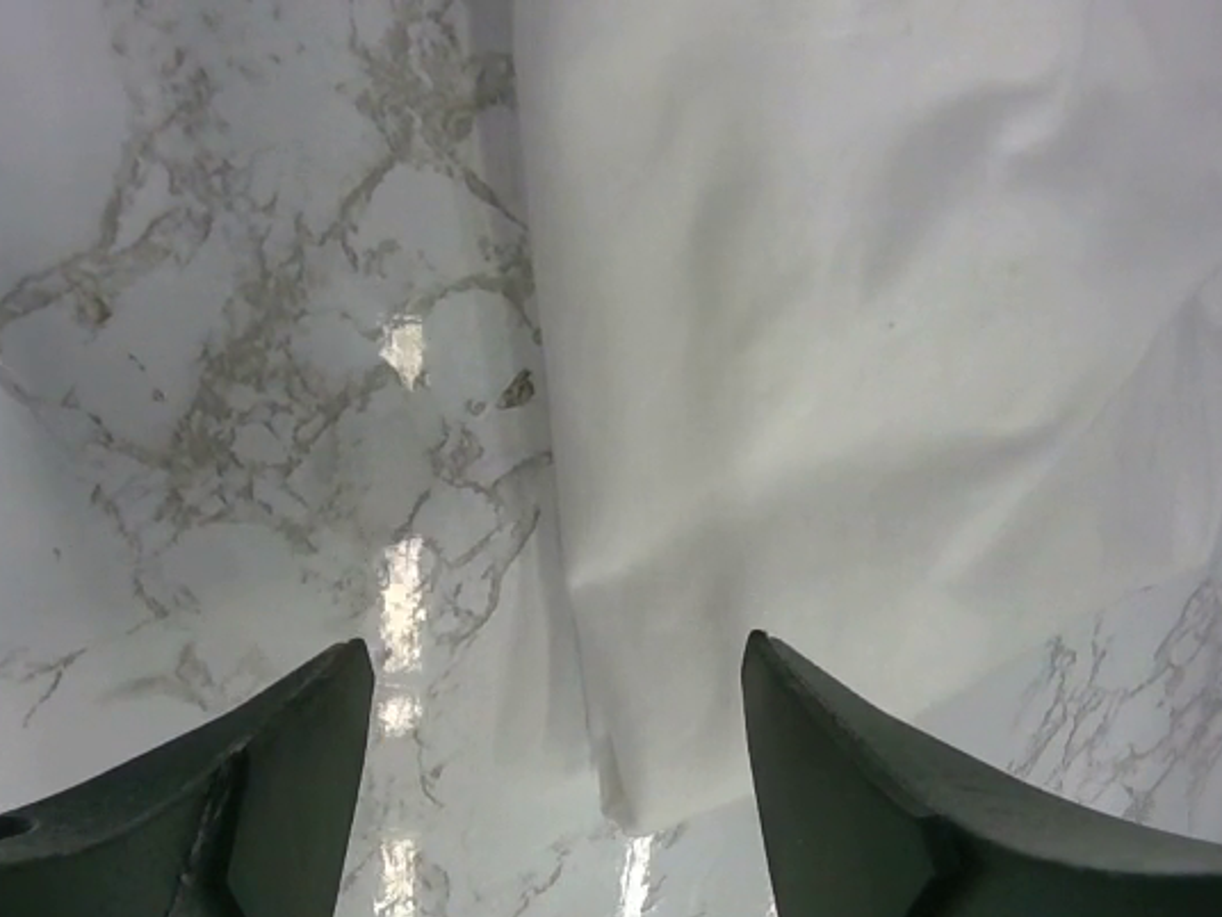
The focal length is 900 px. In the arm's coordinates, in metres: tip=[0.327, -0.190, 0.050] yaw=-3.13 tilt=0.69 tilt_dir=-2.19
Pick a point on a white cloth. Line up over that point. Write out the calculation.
White cloth: pixel (885, 263)
Spot straight below the gripper: (468, 582)
Error right in the image ≈ 0.075 m
Error up in the image ≈ 0.062 m
Image right, in the arm's axes = (cos(yaw), sin(yaw)) = (cos(-3.13), sin(-3.13)) = (-1.000, -0.012)
Image up, in the arm's axes = (-sin(yaw), cos(yaw)) = (0.012, -1.000)
Move = error right × image right + error up × image up = 0.075 × (-1.000, -0.012) + 0.062 × (0.012, -1.000) = (-0.074, -0.063) m
New position = tip + move = (0.327, -0.190) + (-0.074, -0.063) = (0.253, -0.253) m
Distance to move = √((-0.074)² + (-0.063)²) = 0.097 m
Already lined up (within 0.02 m)? 0.097 ≥ 0.02, so no
